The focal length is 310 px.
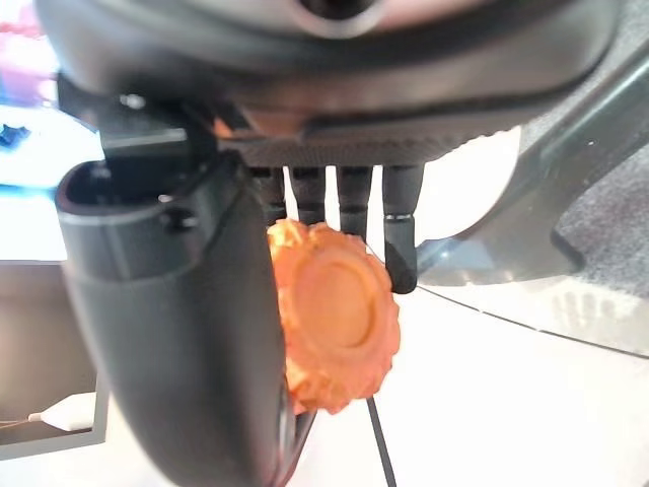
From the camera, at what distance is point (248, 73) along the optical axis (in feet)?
0.14

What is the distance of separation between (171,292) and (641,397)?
0.63 metres

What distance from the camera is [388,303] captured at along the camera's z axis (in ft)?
0.39

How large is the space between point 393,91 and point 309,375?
8.0 cm

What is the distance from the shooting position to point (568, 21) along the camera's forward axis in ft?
0.13

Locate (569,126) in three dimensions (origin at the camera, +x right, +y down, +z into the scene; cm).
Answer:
(18.7, -9.6, 23.3)

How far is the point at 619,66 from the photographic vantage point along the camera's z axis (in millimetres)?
207

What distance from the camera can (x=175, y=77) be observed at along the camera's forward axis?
43mm

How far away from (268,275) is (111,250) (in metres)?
0.03

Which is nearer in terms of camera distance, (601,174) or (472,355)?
(601,174)

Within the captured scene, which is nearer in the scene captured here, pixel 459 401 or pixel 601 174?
pixel 601 174

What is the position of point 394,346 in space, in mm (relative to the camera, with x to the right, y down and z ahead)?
(27, 36, 116)

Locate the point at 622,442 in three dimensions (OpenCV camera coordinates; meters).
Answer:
(0.432, 0.276, 0.433)

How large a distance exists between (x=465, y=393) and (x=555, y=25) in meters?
0.77

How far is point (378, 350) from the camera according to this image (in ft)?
0.36

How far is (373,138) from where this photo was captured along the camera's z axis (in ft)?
0.19

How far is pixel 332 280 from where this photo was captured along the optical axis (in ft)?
0.36

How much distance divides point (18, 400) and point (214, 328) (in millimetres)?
1052

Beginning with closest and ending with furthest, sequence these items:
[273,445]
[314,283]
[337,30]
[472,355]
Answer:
[337,30], [273,445], [314,283], [472,355]

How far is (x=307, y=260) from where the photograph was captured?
0.343 feet

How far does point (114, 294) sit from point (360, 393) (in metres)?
0.09

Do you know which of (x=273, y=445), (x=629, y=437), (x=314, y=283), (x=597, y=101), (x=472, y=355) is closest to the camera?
(x=273, y=445)

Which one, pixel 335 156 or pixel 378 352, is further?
pixel 378 352
